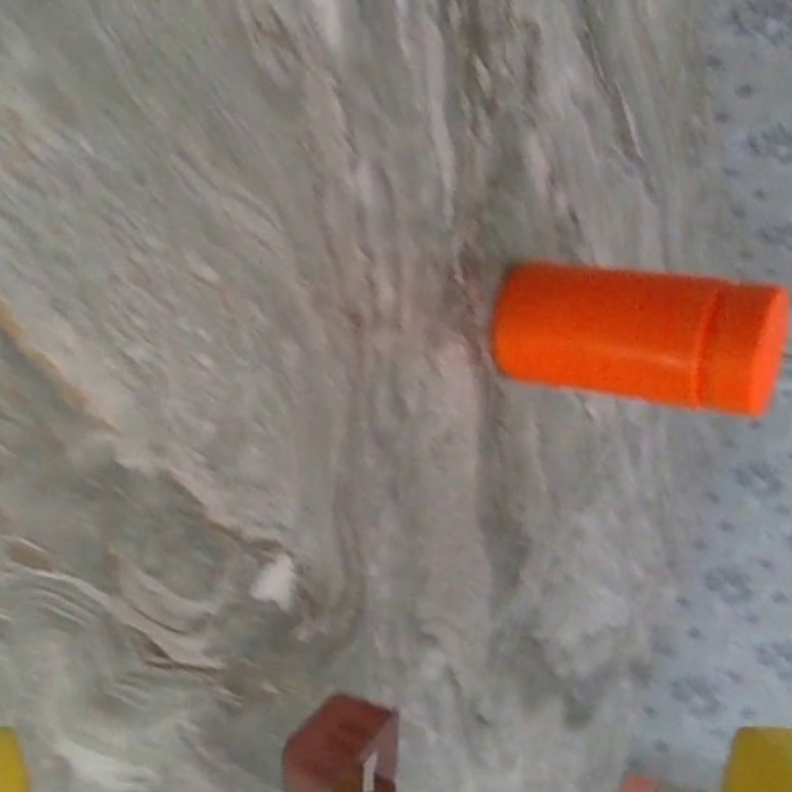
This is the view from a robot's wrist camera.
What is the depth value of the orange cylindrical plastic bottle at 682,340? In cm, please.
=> 30.1 cm
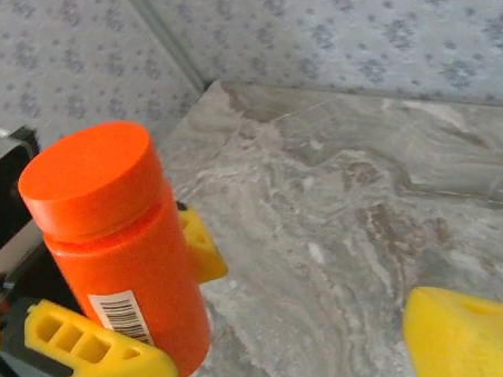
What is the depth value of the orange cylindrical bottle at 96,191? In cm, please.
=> 13.7 cm
